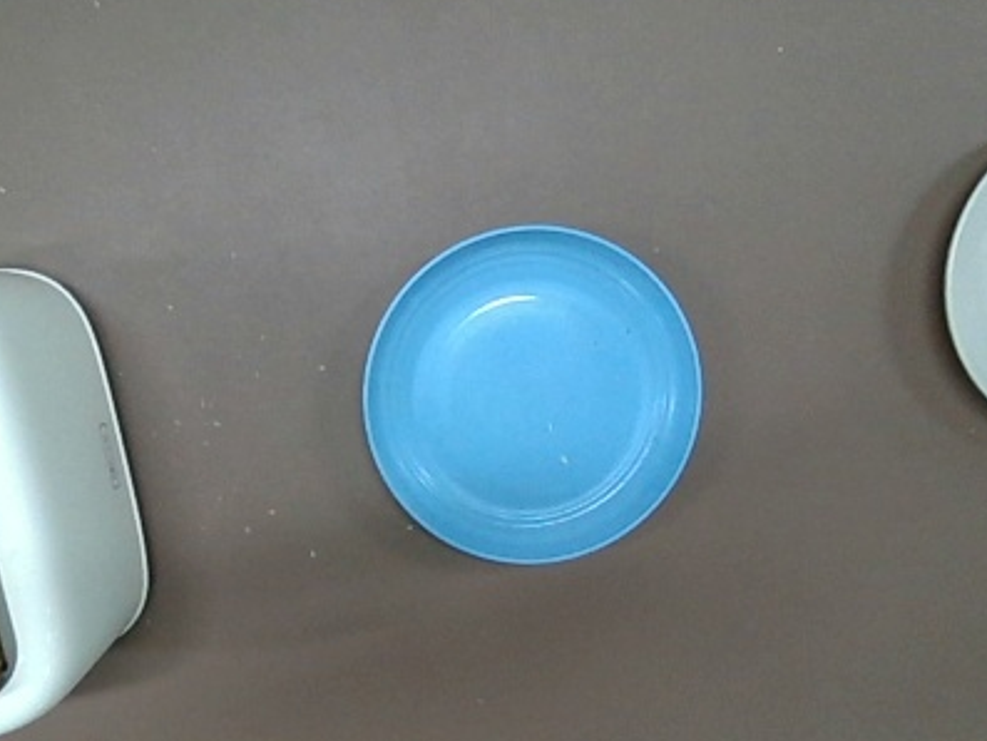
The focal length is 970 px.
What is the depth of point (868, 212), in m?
0.573
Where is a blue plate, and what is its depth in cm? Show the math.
Location: (533, 376)
Edges: (532, 227), (532, 563)
Size in the image = 563 - 227 = 336 px
Real size ≈ 19.9 cm
Distance = focal length · real size / size in the image = 970 · 19.9 / 336 = 57.4 cm
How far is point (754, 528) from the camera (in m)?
0.600
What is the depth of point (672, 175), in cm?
57.0
